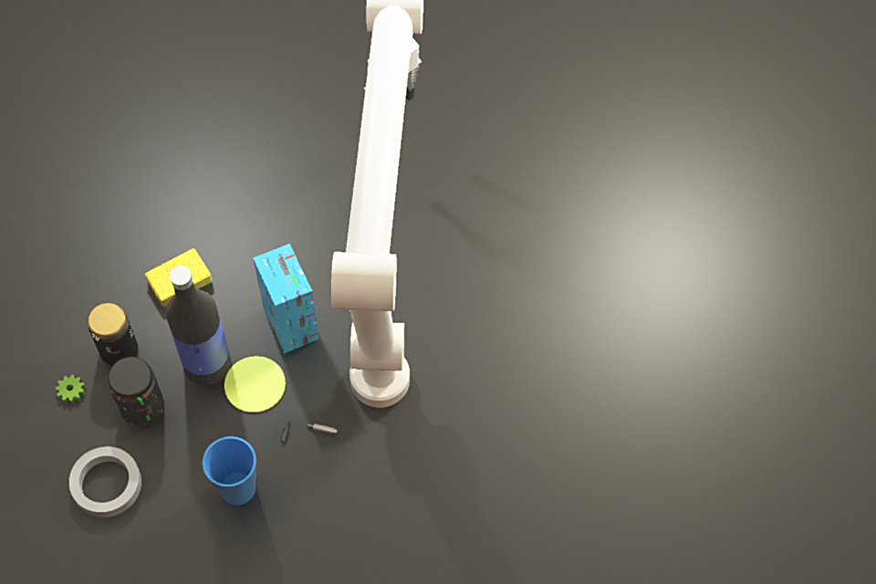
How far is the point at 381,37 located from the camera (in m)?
2.170

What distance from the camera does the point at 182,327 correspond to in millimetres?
2301

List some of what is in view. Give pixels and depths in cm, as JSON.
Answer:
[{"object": "sponge", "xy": [162, 271], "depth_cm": 253.2}]

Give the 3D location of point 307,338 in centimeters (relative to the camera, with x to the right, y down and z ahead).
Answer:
(-20.7, 7.5, 249.3)

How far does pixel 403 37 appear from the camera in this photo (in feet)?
7.140

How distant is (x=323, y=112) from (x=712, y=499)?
0.938 meters

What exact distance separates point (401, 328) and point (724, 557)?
594 mm

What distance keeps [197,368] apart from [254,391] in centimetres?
10.3

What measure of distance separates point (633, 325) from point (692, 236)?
0.642 feet

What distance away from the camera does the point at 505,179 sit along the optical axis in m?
2.651

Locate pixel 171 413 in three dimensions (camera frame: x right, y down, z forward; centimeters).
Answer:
(-41.9, 19.1, 245.2)

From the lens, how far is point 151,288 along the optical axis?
2547 mm

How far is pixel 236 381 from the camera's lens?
2473mm

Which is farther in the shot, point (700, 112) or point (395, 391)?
point (700, 112)

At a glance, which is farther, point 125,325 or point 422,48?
point 422,48

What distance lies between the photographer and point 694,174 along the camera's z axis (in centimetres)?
265.7

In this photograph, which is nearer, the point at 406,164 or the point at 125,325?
the point at 125,325

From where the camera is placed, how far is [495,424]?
2446 mm
